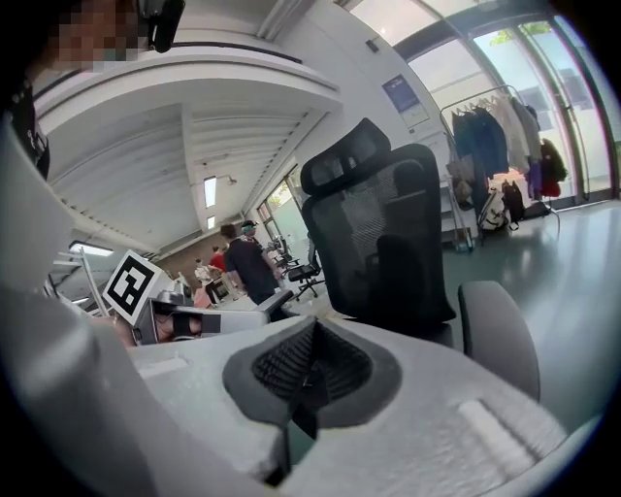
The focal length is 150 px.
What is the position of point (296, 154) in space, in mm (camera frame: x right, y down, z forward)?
(-339, -1797, 2726)

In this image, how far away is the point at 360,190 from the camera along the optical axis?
1.535 ft

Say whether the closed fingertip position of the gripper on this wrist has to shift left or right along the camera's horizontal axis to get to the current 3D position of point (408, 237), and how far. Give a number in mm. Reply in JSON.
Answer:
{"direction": "right", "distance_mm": 286}

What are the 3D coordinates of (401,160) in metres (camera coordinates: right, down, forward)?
(0.254, -0.237, 0.353)

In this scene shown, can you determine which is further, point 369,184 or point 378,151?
point 369,184

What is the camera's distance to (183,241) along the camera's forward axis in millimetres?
3679

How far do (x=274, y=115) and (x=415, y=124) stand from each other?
1959 millimetres

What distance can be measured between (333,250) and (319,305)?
6.056 feet

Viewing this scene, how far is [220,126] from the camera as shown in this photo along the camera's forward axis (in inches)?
57.76

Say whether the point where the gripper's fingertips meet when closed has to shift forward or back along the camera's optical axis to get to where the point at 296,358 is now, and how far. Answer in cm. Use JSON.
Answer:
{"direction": "back", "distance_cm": 2.7}

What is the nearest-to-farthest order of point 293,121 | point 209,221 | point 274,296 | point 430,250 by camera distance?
1. point 430,250
2. point 274,296
3. point 293,121
4. point 209,221

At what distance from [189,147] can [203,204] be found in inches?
76.14

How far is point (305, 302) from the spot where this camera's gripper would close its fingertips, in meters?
2.542

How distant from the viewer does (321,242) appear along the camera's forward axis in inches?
24.79

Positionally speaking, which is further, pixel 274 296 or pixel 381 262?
pixel 274 296

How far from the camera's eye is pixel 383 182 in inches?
16.00

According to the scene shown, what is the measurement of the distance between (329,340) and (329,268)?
21.48 inches

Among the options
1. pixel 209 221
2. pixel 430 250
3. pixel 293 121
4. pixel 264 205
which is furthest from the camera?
pixel 264 205

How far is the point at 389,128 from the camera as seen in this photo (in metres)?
1.469

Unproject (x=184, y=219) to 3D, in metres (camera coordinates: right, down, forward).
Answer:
(-3.472, -0.624, 3.213)

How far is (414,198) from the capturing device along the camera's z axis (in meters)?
0.352

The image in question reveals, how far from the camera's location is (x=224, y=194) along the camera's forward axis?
3.394 meters

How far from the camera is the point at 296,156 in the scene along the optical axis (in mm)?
2749

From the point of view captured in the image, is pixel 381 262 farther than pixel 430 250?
Yes

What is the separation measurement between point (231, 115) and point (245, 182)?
2276 millimetres

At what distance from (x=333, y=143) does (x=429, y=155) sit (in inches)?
89.42

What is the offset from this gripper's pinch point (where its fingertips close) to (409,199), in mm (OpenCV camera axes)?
(280, -176, 256)
